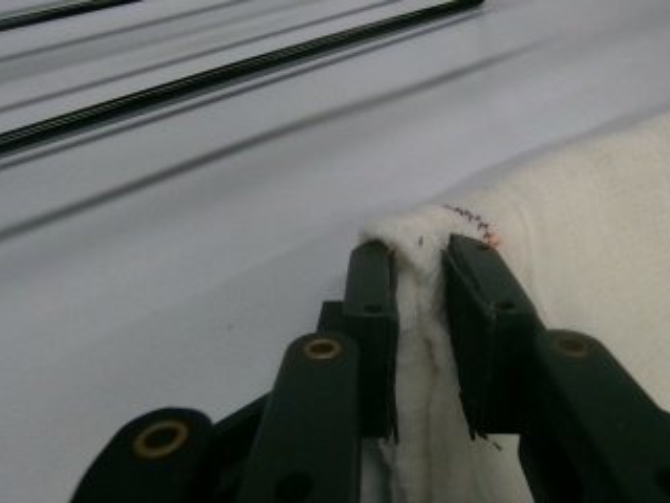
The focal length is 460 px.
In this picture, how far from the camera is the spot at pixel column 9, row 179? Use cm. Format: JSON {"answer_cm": 12.4}
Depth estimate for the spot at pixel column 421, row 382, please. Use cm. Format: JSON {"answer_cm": 8.0}
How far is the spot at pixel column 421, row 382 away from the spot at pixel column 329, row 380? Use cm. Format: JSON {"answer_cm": 2.6}
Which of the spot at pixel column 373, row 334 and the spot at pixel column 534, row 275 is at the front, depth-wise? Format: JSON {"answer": "spot at pixel column 373, row 334"}
